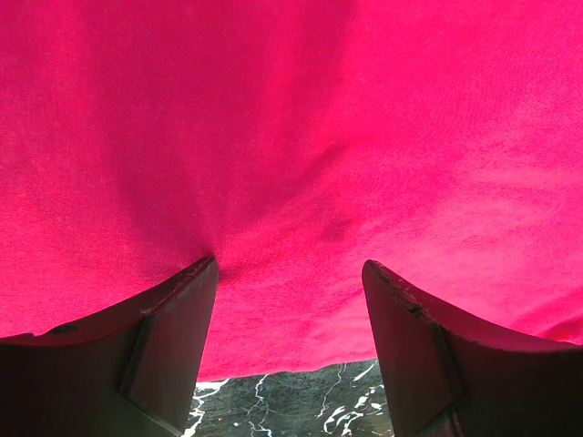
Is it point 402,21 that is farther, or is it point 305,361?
point 305,361

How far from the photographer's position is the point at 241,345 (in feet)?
0.613

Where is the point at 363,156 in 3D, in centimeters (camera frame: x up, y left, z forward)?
(2.5, -2.7, 13.7)

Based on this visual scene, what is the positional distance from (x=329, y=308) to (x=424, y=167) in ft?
0.281

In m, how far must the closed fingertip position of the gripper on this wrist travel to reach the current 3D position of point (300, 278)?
0.020

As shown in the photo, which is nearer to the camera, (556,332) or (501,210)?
(501,210)

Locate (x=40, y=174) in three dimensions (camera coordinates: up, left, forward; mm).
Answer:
(15, 79, 109)

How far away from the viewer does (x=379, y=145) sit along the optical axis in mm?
136

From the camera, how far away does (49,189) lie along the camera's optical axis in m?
0.113

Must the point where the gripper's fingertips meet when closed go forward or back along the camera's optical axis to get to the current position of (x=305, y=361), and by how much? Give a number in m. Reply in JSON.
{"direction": "forward", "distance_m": 0.062}

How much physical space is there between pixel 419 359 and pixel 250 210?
0.080 meters

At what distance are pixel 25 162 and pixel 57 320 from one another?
7.1 centimetres

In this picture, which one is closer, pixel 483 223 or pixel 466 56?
pixel 466 56

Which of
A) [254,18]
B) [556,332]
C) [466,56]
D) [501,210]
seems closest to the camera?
[254,18]

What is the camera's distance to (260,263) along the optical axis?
0.155 metres

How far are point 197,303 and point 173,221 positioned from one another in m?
0.032

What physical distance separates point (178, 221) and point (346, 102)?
0.074 meters

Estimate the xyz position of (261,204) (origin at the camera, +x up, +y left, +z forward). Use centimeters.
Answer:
(0.7, 1.2, 13.7)

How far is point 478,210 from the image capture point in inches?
6.84

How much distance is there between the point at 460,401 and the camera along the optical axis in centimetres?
6.5

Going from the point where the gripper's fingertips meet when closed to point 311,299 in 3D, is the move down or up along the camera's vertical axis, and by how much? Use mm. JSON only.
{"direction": "down", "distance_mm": 20}

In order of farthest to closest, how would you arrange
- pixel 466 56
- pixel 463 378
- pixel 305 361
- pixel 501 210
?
pixel 305 361 → pixel 501 210 → pixel 466 56 → pixel 463 378

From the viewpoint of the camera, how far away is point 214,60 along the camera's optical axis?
104mm

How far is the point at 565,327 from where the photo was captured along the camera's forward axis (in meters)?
0.266

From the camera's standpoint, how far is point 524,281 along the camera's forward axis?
8.79 inches

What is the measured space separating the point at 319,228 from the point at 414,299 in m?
0.061

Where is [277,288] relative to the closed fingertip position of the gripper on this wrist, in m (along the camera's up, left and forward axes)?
(-0.012, 0.005, 0.018)
